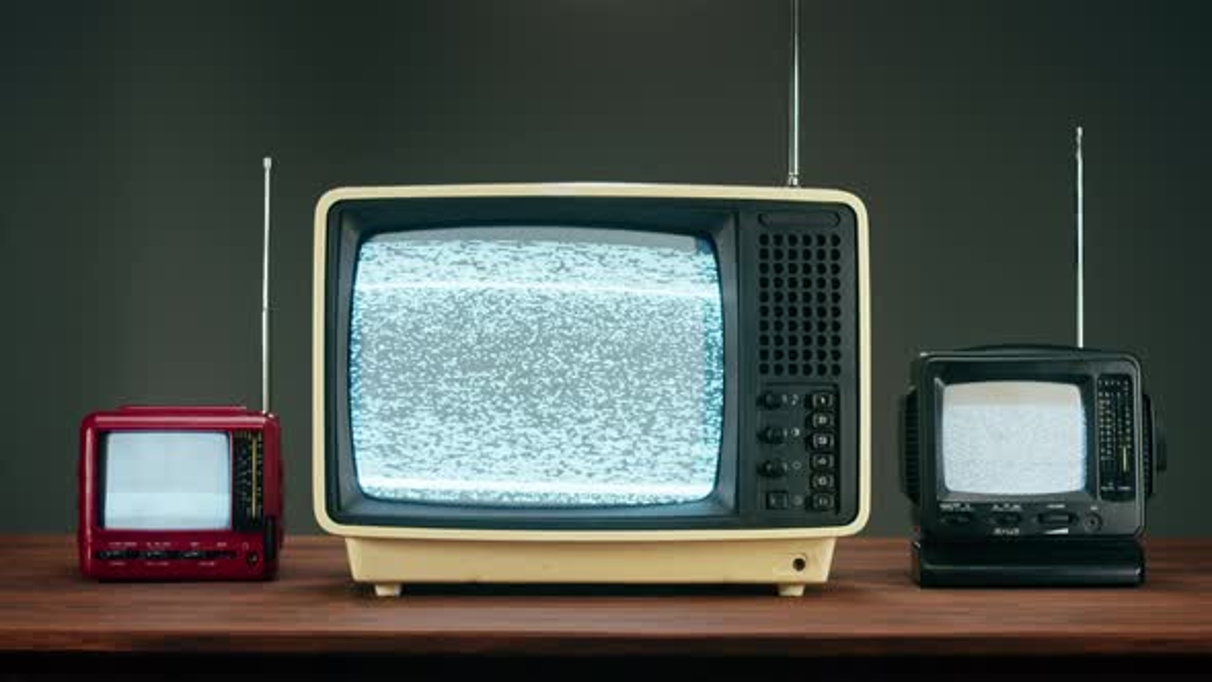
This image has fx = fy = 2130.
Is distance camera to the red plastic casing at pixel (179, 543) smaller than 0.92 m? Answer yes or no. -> No.
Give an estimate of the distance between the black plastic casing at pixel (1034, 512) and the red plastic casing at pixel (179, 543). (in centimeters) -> 58.8 cm.
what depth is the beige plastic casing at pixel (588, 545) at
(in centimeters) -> 142.9 cm.
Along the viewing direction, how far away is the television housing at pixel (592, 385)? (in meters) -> 1.435 m.
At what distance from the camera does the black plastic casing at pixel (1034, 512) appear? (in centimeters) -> 145.8 cm.
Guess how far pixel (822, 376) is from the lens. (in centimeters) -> 144.1 cm.
